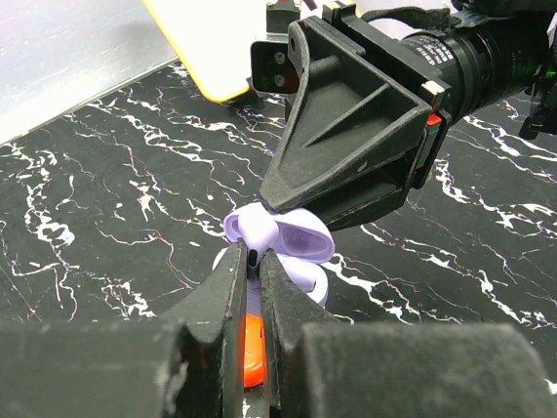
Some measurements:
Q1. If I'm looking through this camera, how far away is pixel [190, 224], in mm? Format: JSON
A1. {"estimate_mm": 357}

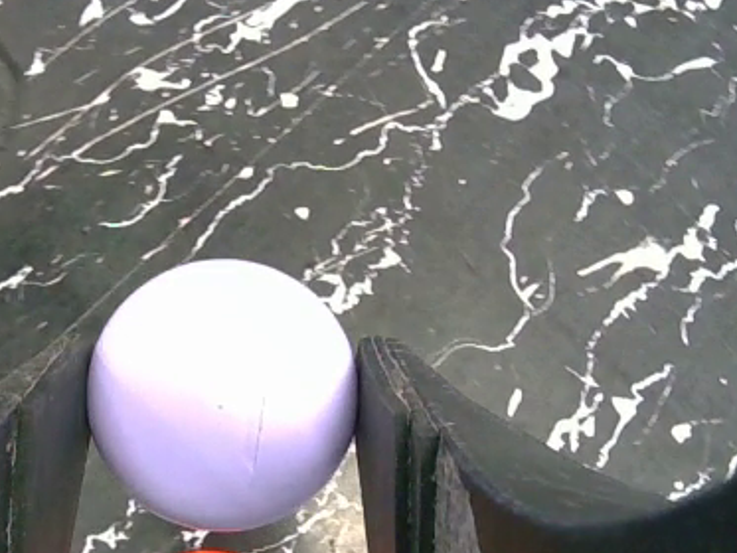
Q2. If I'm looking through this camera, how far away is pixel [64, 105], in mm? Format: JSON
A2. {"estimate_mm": 292}

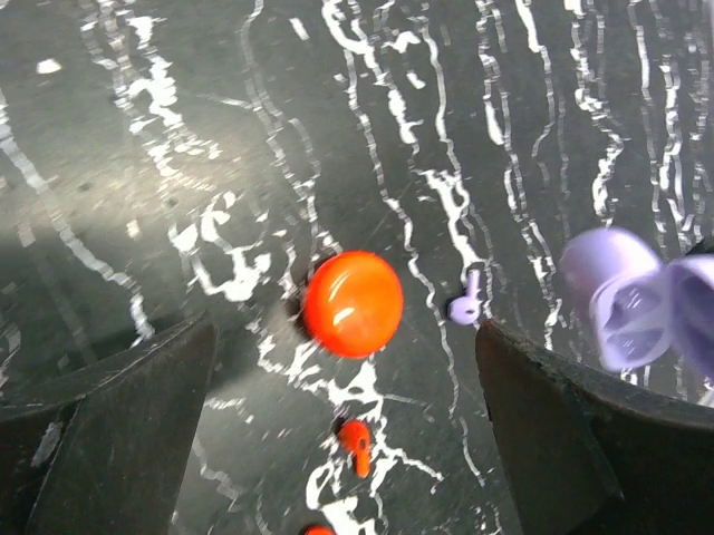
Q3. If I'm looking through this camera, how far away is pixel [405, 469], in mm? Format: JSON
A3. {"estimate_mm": 243}

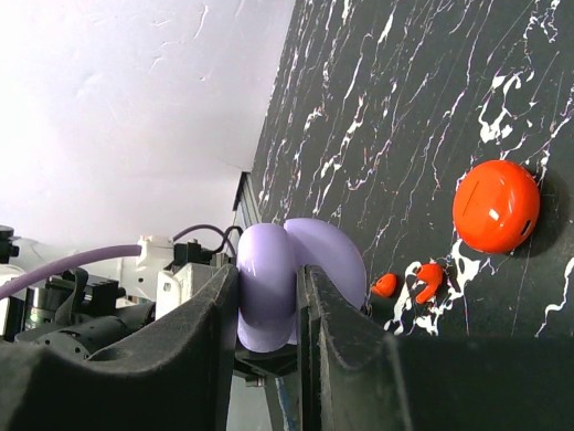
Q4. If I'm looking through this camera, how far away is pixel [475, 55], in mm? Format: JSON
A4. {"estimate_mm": 277}

